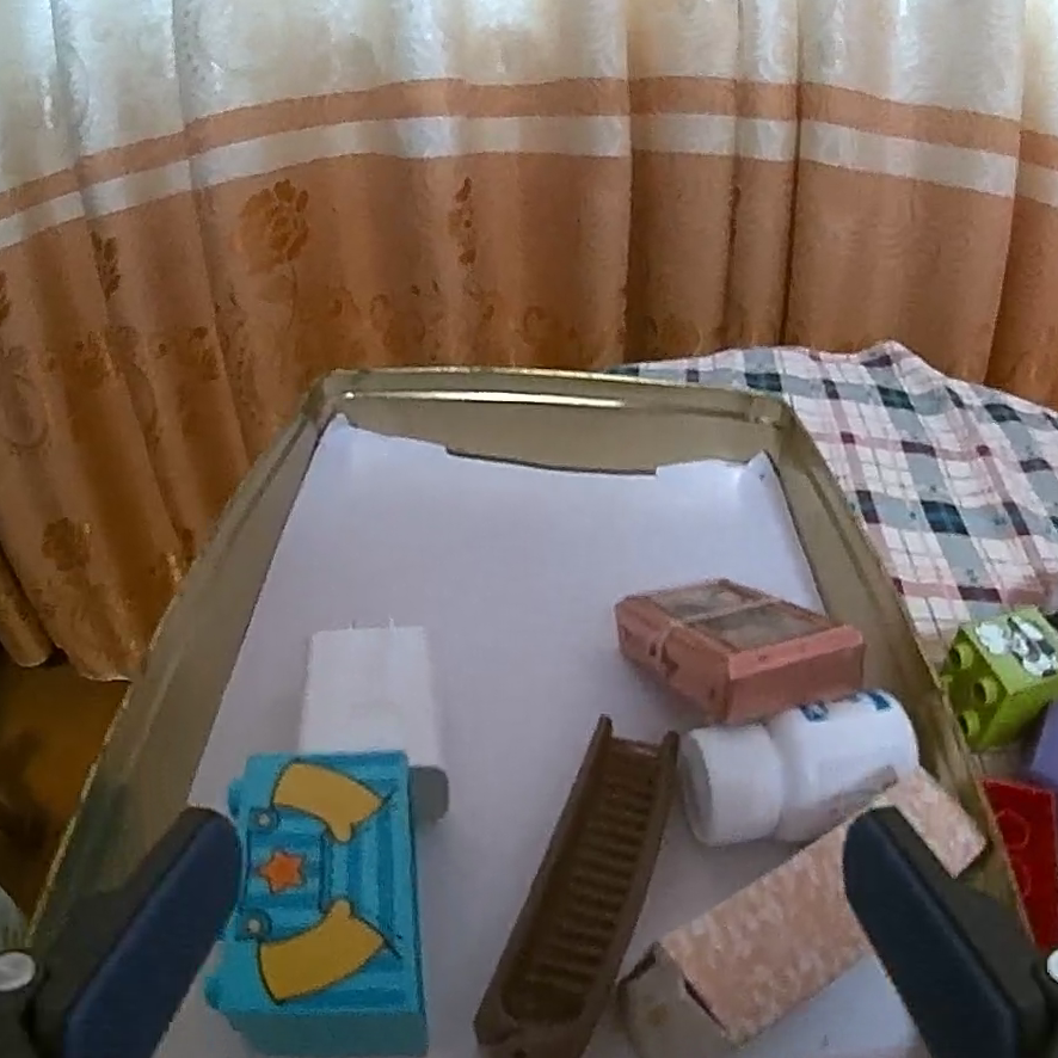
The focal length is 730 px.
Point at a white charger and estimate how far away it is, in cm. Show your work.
Location: (369, 690)
Edges: (299, 734), (438, 720)
Span in pixels = sqrt((438 - 299)**2 + (734 - 720)**2) = 140 px
True span ~ 3.6 cm
Distance from the camera = focal length * true span / span in pixels = 730 * 3.6 / 140 = 18.8 cm
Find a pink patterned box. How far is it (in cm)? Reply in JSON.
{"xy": [782, 936], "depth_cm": 11.9}
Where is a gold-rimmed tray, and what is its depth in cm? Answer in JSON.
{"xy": [860, 554], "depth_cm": 21.4}
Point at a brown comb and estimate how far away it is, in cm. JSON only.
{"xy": [579, 906], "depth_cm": 15.3}
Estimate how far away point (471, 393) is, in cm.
29.8
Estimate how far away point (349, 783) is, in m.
0.154
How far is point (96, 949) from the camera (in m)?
0.068
